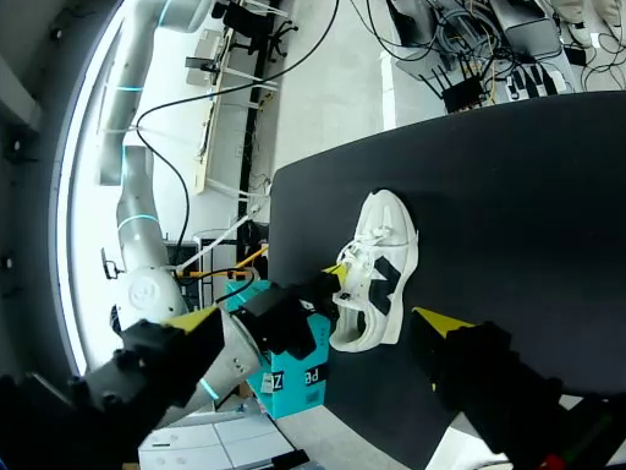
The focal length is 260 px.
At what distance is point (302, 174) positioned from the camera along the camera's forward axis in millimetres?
733

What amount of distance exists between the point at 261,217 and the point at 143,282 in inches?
108.93

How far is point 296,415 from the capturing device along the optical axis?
7.671 feet

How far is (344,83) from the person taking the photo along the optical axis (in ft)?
5.785

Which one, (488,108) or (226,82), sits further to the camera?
(226,82)

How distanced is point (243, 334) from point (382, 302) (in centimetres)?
23.0

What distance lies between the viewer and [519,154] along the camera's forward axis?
0.254 metres

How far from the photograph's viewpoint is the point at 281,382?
540 millimetres

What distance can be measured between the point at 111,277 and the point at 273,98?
9.151 feet

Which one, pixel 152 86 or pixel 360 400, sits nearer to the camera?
pixel 360 400

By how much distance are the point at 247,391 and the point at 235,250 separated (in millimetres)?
1972

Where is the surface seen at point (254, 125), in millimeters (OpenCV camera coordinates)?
(-845, -1571, 3413)

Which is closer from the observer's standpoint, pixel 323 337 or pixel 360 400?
pixel 360 400

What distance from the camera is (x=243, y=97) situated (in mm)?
3299

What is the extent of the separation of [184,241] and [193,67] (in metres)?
2.288

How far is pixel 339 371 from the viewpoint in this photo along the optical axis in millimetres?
574

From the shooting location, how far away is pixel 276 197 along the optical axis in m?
0.878

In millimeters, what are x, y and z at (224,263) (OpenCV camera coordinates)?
(-1207, 401, 3359)

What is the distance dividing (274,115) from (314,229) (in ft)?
8.654

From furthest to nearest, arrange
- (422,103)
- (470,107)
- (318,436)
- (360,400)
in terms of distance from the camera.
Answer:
1. (318,436)
2. (422,103)
3. (470,107)
4. (360,400)

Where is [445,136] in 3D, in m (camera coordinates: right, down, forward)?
(0.215, -0.157, 0.355)

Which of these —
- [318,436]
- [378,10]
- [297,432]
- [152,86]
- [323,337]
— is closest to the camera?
[323,337]

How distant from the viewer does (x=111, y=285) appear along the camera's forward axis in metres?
2.448
